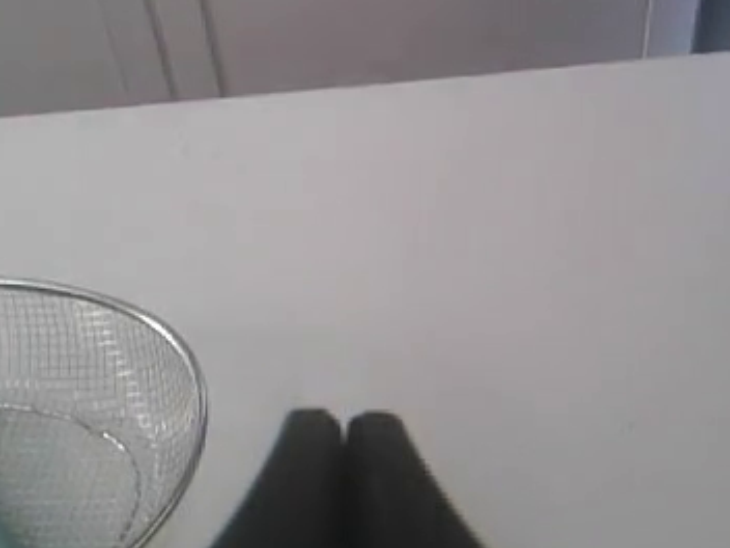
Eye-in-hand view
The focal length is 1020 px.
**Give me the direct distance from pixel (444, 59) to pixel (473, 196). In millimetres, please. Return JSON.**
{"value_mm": 382}

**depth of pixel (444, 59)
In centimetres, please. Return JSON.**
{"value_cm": 102.2}

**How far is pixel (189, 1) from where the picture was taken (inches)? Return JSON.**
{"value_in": 38.4}

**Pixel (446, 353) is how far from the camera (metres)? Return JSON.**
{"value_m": 0.587}

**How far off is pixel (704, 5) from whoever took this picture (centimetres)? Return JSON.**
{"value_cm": 97.4}

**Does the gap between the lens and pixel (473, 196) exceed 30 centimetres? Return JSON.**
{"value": true}

